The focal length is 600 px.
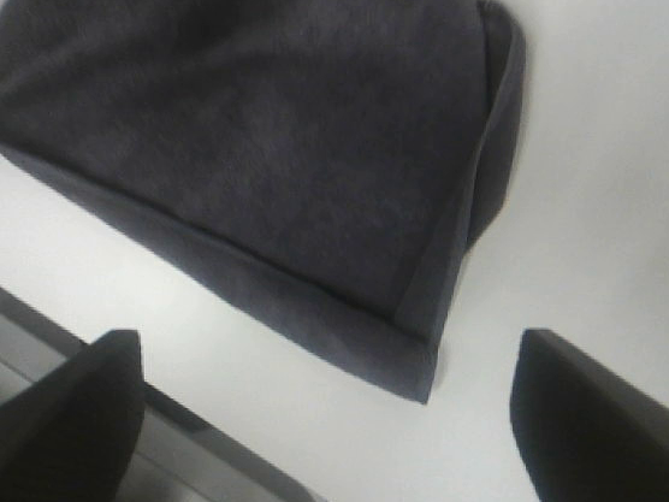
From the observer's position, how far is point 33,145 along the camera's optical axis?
343mm

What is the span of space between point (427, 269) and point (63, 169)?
0.213 metres

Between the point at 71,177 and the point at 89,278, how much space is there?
0.227 ft

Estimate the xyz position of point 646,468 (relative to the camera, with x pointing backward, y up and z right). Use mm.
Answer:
(-79, -27, 39)

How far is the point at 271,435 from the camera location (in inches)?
14.86

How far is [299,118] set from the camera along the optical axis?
331mm

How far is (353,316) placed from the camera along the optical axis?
1.142 ft

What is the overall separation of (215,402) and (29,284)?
5.48 inches

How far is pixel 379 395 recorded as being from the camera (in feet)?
1.191

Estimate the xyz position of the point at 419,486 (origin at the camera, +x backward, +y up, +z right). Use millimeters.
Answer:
(-370, -140, 50)

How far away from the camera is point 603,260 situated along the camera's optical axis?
1.079ft

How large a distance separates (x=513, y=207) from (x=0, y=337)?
321 mm

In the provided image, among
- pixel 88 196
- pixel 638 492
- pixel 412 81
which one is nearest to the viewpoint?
pixel 638 492

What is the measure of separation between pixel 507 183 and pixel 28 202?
28.6cm

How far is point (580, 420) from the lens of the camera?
0.317 ft

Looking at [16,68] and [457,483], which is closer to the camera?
[16,68]

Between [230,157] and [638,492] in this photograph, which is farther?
[230,157]

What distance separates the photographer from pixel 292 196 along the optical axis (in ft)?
1.125

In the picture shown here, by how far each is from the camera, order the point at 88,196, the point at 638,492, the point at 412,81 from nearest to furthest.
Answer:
1. the point at 638,492
2. the point at 412,81
3. the point at 88,196

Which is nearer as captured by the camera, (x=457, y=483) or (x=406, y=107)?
(x=406, y=107)

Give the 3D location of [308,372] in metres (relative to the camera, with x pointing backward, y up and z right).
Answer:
(-0.366, -0.073, -0.016)

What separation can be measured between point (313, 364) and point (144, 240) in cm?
12.4

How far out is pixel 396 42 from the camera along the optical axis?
0.985 feet
